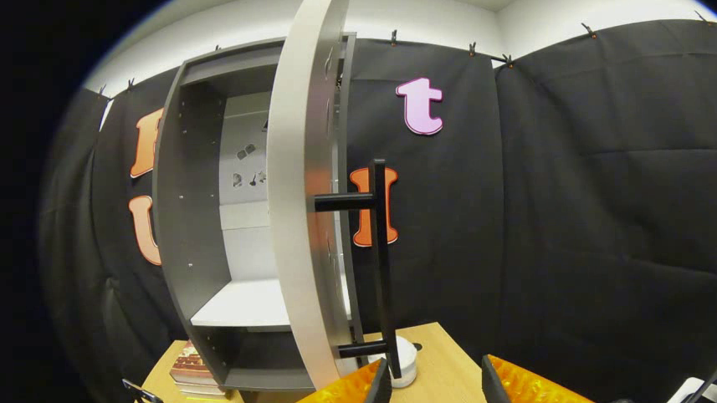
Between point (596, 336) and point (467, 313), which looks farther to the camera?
point (467, 313)

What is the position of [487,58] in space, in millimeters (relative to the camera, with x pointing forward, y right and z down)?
(1042, 555, -836)

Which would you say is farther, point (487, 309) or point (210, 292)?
point (487, 309)

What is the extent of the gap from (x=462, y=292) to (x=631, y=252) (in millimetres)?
700

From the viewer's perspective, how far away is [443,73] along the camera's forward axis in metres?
1.018

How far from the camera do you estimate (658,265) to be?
334 millimetres

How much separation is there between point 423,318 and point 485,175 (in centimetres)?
73.1

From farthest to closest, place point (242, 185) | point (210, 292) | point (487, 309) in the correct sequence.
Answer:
point (487, 309)
point (242, 185)
point (210, 292)

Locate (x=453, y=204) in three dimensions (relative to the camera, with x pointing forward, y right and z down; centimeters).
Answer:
(99.4, 36.4, 0.9)

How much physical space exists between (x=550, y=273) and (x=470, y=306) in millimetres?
392

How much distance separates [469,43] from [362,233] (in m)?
1.183

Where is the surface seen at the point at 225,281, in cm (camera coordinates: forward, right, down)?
(65.6, -38.5, 22.6)

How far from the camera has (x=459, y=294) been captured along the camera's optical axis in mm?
986

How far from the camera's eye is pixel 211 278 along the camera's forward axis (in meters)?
0.582

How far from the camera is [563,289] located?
0.662m

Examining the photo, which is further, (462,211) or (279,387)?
(462,211)

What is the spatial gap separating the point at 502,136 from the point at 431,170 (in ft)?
1.331

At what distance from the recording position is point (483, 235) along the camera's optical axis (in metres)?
0.992

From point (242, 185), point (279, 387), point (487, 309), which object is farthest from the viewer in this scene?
point (487, 309)

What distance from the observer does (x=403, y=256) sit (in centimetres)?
98.7

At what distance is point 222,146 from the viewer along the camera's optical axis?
71.7 centimetres

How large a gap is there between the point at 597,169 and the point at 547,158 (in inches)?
9.08

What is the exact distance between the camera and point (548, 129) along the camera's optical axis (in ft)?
2.564
